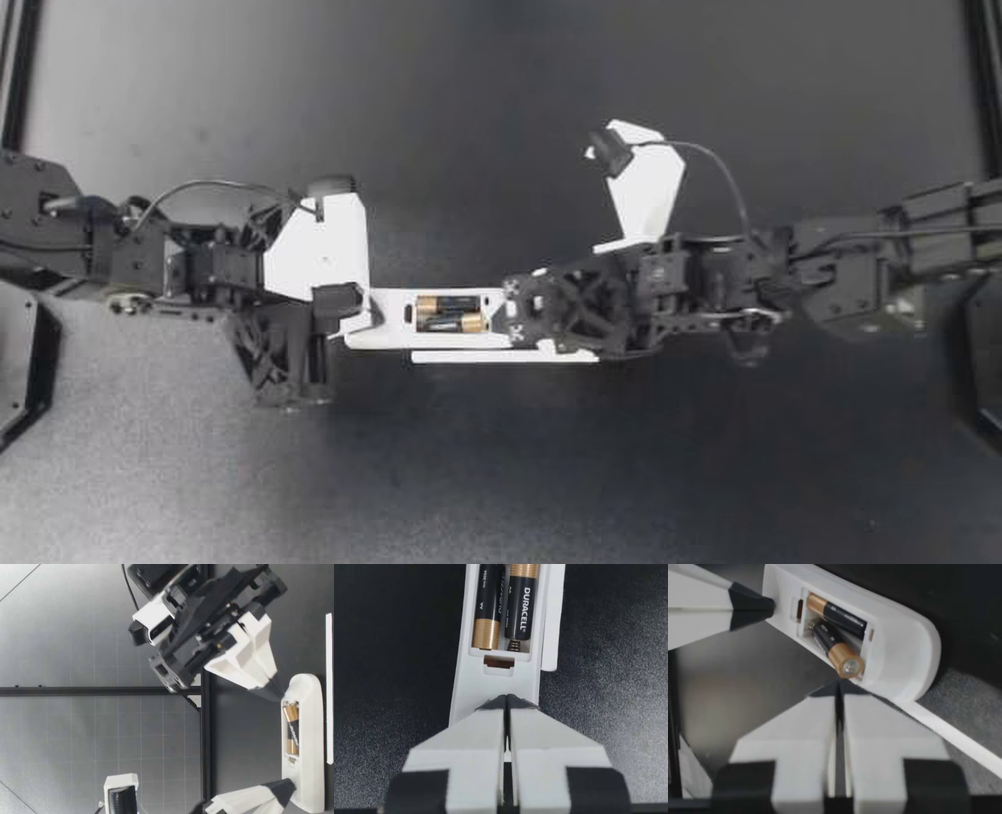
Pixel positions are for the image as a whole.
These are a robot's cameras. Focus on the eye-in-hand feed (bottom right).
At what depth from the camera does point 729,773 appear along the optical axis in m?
0.061

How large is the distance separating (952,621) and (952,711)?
46 millimetres

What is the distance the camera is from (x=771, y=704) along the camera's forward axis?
31.7cm

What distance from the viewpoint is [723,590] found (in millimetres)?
197

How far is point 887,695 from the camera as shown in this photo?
0.178 meters

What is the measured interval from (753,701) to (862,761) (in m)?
0.296

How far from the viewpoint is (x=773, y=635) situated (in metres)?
0.287

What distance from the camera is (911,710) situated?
0.190 meters

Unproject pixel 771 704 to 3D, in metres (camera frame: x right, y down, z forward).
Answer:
(-0.059, 0.010, 0.317)

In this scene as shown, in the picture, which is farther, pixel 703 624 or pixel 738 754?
pixel 703 624

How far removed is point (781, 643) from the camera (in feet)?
0.919

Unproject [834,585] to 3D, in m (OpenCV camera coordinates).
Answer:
(0.001, -0.064, 0.194)

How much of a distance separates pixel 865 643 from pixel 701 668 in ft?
1.106

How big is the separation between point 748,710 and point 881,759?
0.312 metres

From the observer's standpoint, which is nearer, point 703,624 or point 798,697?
point 703,624

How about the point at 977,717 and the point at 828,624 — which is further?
the point at 828,624

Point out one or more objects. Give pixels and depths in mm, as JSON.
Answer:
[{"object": "battery", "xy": [835, 650], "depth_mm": 182}]

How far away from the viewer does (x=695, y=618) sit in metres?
0.194
